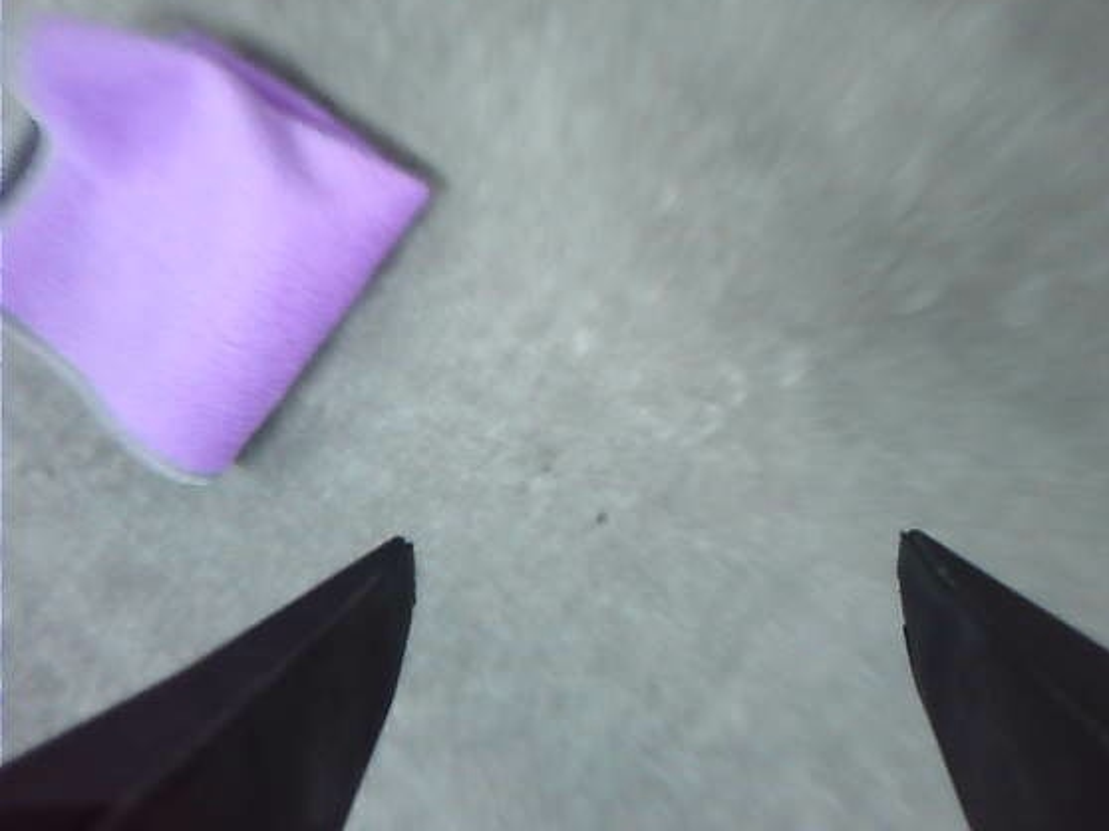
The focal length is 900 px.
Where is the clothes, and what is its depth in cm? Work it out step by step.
Location: (189, 265)
Edges: (50, 360), (266, 70)
Apparent size = √((266 - 50)² + (360 - 70)²) = 362 px
Actual size ≈ 12.4 cm
Depth = focal length · actual size / apparent size = 900 · 12.4 / 362 = 30.8 cm
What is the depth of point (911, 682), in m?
0.25
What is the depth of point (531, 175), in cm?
29.3
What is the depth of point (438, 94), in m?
0.30
